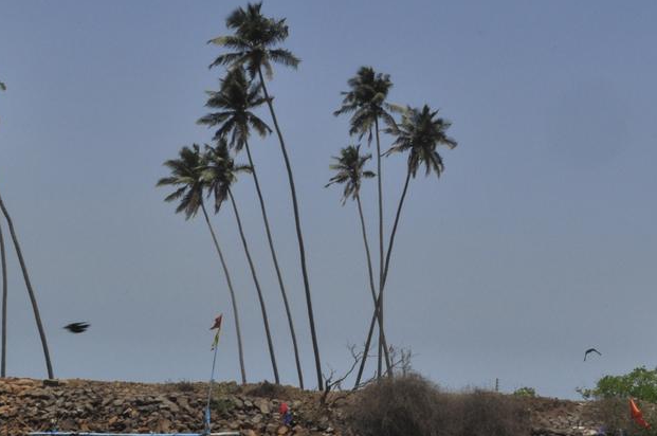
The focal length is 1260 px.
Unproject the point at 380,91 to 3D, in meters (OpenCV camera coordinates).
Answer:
(3.30, -7.98, 80.06)

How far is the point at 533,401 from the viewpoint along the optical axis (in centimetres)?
7127

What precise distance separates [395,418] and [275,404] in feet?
21.6

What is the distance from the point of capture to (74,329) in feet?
145

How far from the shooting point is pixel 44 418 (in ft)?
212

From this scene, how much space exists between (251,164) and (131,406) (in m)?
20.9

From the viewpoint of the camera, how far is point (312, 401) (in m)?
68.6

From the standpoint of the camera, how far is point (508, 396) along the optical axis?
66.9 meters

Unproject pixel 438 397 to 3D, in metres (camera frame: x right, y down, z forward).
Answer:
(5.72, 9.33, 65.17)

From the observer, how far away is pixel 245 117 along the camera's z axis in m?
78.9

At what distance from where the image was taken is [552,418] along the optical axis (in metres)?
68.4

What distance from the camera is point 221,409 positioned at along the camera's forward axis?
6436cm

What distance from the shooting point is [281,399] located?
229 ft

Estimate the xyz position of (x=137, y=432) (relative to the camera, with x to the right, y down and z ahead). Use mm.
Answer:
(-9573, 10732, 63274)
